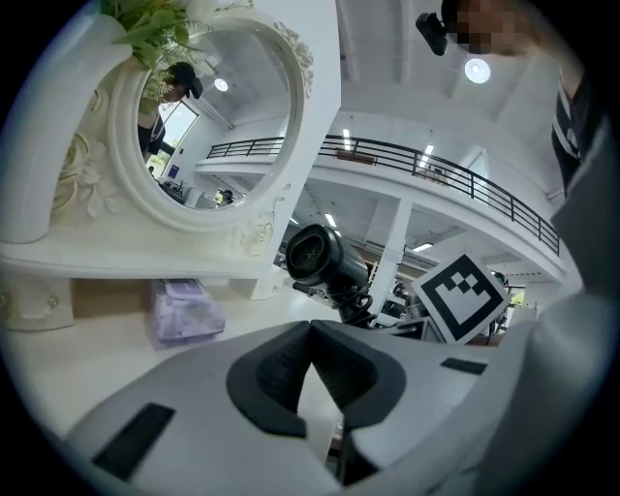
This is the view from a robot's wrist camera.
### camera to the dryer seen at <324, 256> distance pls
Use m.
Its depth is about 0.146 m.

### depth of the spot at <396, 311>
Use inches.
I'd estimate 112.0 in.

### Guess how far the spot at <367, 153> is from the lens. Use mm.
It's 2629 mm away.

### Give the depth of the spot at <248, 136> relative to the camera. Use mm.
Estimated at 3883 mm.

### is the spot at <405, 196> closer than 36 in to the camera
no

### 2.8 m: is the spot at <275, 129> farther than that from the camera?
yes

